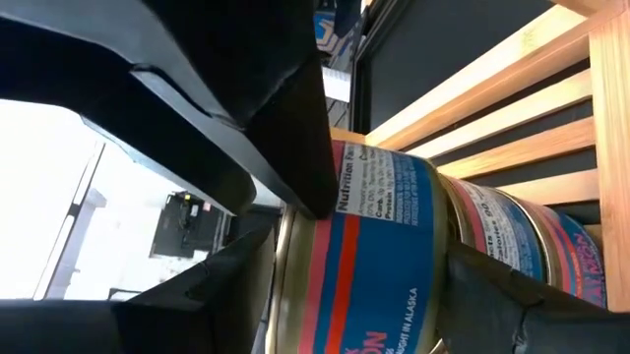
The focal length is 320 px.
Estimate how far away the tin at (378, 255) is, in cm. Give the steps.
Actual span ≈ 4.4 cm
Edge pixels: (279, 244), (444, 263)
Span in pixels = √((444 − 279)² + (263 − 244)²) = 166 px
Distance = focal length × actual span / span in pixels = 320 × 4.4 / 166 = 8.5 cm
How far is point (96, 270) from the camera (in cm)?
347.7
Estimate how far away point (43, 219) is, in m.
3.136
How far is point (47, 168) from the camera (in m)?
3.211
